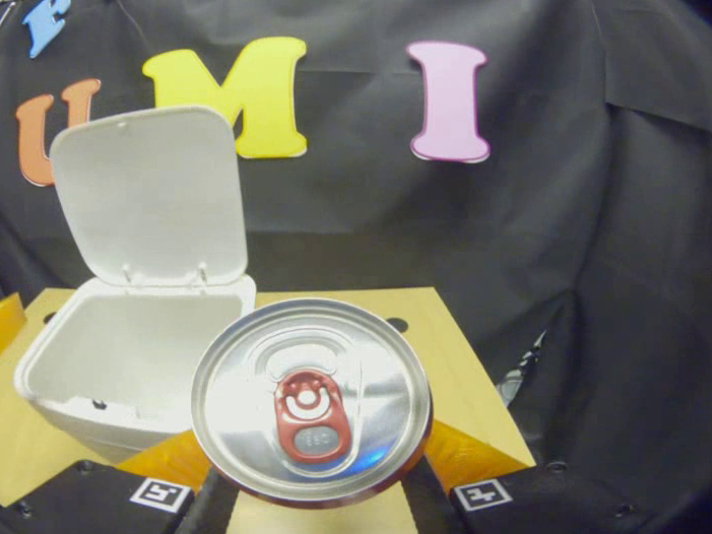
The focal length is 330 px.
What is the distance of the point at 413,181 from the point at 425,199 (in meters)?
0.055

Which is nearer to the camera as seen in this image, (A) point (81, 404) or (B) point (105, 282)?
(A) point (81, 404)

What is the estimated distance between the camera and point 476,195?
26.37 inches

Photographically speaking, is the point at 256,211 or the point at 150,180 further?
the point at 256,211

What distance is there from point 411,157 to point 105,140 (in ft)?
1.797

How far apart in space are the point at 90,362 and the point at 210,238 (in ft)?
0.705

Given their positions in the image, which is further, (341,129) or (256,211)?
(256,211)

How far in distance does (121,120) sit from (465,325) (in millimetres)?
887

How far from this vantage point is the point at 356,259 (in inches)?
29.77

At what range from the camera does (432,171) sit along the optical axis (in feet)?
2.067

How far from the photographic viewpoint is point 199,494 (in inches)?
2.31

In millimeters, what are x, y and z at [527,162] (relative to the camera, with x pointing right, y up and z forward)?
(391, 262, 615)

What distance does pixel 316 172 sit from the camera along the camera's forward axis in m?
0.626

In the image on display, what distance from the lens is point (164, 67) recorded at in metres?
0.463

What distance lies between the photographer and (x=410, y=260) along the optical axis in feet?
2.540

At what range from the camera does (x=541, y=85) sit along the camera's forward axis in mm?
508

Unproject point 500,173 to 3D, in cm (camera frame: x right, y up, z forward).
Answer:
(32.2, 23.3, 63.5)

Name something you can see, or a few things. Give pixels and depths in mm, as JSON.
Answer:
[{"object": "can", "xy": [311, 402], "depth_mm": 85}, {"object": "open bin", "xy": [127, 373], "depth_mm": 311}]
